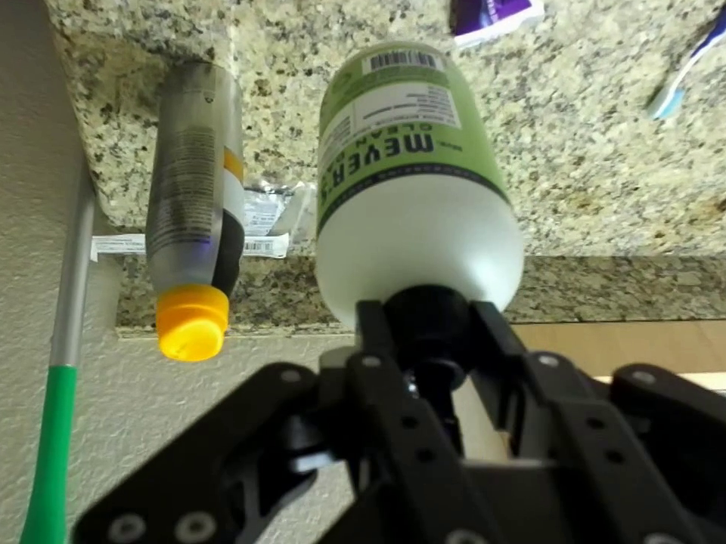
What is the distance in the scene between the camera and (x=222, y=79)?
0.35 metres

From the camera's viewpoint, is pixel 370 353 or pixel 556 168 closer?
pixel 370 353

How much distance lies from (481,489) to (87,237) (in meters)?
0.42

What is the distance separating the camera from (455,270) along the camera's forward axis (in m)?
0.16

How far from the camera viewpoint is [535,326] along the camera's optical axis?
0.53 metres

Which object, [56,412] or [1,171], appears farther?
[1,171]

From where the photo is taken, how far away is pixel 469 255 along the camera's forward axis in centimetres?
16.2

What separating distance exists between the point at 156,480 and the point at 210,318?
16.6cm

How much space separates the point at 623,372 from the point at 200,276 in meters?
0.19

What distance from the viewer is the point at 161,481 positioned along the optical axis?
8.6 centimetres

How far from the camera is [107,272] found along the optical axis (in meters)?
0.48

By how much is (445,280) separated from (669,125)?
0.36m

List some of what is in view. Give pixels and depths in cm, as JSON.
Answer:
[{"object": "soap bottle", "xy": [408, 165], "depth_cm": 16.7}]

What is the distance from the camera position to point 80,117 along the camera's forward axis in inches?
14.66

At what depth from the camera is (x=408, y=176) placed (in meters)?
0.16

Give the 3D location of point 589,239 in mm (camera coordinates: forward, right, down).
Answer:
(536, 212, -30)

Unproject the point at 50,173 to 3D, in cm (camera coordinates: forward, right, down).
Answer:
(55.2, -32.1, -10.1)

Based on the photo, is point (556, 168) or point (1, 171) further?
point (1, 171)
